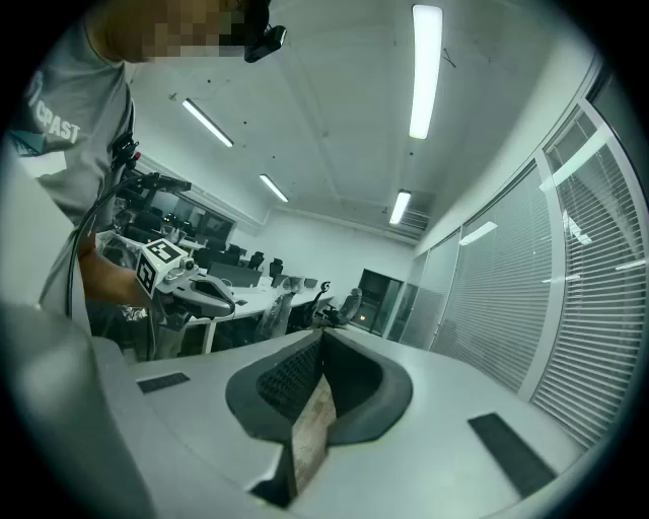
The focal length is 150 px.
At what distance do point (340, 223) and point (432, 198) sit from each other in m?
2.67

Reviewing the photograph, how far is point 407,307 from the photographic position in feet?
9.93

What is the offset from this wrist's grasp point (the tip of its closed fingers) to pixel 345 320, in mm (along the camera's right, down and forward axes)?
(480, 1472, 3251)

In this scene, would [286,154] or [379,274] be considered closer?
[286,154]

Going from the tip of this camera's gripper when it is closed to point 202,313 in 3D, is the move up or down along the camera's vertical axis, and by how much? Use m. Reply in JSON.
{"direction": "down", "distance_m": 0.050}

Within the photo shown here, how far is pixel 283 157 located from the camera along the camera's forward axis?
343.2cm

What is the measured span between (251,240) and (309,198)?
280.0 cm

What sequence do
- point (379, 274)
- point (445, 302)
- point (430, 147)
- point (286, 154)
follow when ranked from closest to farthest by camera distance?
point (445, 302), point (430, 147), point (286, 154), point (379, 274)

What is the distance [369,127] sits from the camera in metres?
2.05

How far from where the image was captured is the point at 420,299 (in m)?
2.35

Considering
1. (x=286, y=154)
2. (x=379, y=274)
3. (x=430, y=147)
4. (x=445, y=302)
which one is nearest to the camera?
(x=445, y=302)

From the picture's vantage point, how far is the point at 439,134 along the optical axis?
169.9 centimetres

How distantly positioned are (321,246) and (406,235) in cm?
260.5

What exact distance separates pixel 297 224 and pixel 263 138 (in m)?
2.98

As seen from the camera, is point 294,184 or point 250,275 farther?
point 294,184

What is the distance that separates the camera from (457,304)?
121.4 centimetres

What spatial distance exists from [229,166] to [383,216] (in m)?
4.93

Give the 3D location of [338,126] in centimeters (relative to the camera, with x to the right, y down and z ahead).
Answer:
(23.4, -224.3, 221.0)

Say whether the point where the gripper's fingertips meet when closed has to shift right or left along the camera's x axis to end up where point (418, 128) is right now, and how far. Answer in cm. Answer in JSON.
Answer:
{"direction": "right", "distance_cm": 92.2}

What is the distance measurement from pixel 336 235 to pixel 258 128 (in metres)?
3.63

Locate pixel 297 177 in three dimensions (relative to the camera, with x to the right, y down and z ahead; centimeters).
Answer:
(-79.7, -226.2, 420.1)

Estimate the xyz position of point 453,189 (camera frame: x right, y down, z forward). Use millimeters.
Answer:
(2171, -1108, 2016)

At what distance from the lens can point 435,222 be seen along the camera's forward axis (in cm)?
271.6

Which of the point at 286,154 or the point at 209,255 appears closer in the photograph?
the point at 209,255

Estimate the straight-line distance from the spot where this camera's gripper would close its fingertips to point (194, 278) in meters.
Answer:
0.30

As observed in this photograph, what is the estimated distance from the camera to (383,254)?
4.48 m

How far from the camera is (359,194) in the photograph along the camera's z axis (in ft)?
13.35
